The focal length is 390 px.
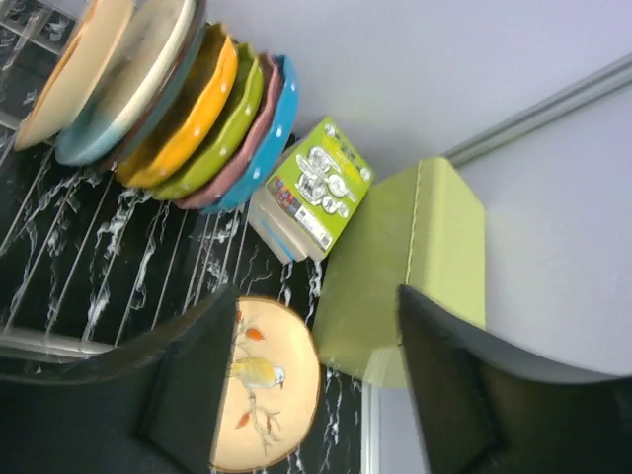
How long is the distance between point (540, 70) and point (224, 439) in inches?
23.87

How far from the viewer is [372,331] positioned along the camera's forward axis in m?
0.466

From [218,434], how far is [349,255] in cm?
29.3

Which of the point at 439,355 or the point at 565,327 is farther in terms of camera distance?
the point at 565,327

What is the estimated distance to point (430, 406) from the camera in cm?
10.6

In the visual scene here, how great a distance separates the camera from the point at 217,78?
338mm

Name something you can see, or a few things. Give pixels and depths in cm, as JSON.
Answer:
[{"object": "olive-green box", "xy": [395, 267], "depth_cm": 48.6}, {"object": "upright peach plate", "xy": [75, 69], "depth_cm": 29.1}, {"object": "green patterned box", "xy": [311, 188], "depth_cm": 54.3}]

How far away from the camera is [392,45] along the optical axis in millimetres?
488

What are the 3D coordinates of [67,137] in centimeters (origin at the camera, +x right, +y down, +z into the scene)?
(-23.2, -9.5, 35.1)

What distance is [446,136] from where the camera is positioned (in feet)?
2.114

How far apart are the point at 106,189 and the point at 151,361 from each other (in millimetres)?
427

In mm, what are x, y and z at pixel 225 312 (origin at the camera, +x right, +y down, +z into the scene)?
(-32, 24, 132)

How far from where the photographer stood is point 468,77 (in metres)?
0.527

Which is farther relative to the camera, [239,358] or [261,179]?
[239,358]

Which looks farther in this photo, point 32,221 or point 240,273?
point 240,273

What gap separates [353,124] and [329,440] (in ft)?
1.569

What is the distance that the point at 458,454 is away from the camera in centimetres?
8.4

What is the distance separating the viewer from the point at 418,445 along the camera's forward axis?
0.561 metres
